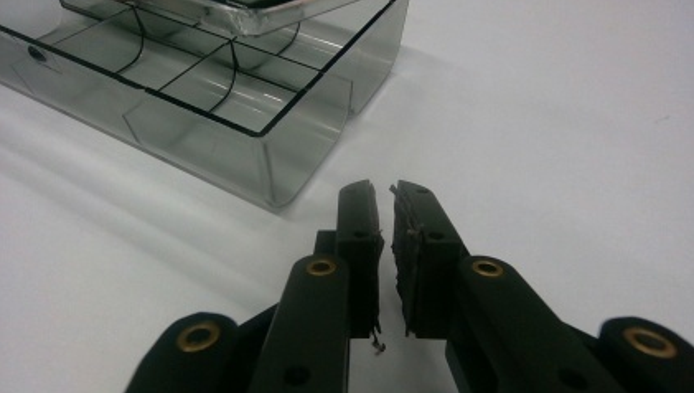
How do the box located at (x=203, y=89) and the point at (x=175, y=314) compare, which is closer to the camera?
The point at (x=175, y=314)
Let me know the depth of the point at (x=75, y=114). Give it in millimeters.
153 millimeters
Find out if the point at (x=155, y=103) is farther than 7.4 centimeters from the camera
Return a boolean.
True
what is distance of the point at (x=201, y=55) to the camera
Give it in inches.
7.4 inches
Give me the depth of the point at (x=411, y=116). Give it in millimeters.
178 millimeters
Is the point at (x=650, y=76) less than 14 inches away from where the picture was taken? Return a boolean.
True
